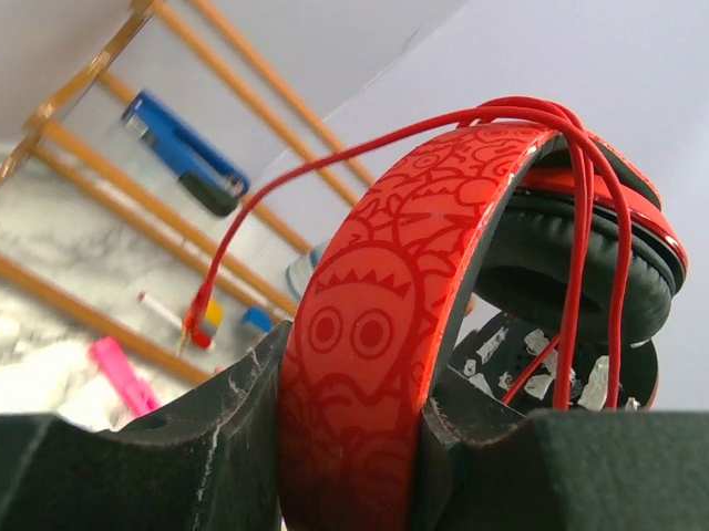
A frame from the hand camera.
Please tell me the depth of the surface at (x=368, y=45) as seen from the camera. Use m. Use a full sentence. Along the camera's viewing axis, the surface at (x=368, y=45) is 0.742 m out.
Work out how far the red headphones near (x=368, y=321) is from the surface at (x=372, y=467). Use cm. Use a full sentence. The surface at (x=372, y=467) lies at a distance from the red headphones near (x=368, y=321) of about 2.8 cm.
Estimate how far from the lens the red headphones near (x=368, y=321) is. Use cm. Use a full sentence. The distance from the camera to the red headphones near (x=368, y=321) is 9.5 cm.
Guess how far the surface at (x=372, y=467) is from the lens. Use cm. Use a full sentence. The camera is separated from the surface at (x=372, y=467) by 8.9 cm.
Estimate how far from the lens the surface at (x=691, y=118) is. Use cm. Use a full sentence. Looking through the camera, the surface at (x=691, y=118) is about 63.9 cm away.
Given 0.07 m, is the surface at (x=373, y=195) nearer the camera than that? No
